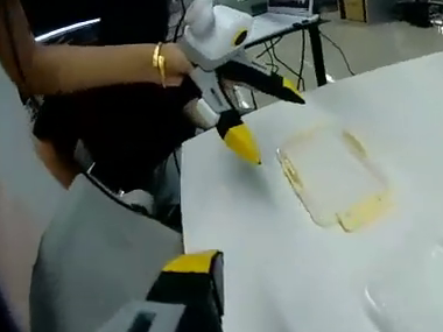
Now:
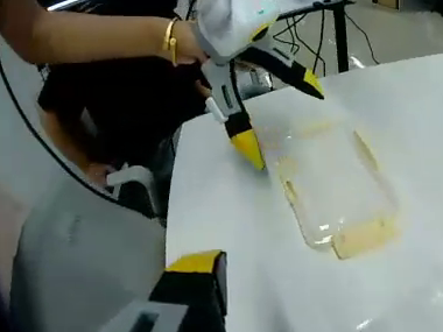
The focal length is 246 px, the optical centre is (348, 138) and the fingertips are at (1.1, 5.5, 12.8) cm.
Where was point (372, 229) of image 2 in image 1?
[371, 204]
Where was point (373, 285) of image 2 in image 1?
[378, 248]
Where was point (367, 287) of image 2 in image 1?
[373, 249]
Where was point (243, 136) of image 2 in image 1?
[235, 130]
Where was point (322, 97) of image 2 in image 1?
[303, 101]
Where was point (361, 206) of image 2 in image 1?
[358, 188]
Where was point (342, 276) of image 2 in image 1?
[350, 244]
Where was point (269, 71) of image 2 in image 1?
[252, 86]
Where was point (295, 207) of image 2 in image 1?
[301, 196]
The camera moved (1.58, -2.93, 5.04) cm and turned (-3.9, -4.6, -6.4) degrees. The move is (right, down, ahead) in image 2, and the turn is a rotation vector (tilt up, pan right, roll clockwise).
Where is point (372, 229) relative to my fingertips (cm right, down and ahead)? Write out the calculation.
Same point in image 1: (371, 204)
Lens distortion: too large to triangulate
Depth by eye: about 23.3 cm
Right of the camera: about 2.4 cm
Down from the camera: about 9.2 cm
From the fingertips = (right, down, depth) - fingertips = (2.4, 9.2, 23.3) - (1.1, 5.5, 12.8) = (1.3, 3.7, 10.5) cm
Between the fingers? no
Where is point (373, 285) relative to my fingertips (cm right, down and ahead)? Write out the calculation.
Same point in image 1: (378, 248)
Lens distortion: too large to triangulate
Depth by eye: about 18.9 cm
Right of the camera: about 2.2 cm
Down from the camera: about 13.1 cm
From the fingertips = (right, down, depth) - fingertips = (2.2, 13.1, 18.9) - (1.1, 5.5, 12.8) = (1.1, 7.6, 6.1) cm
Between the fingers? no
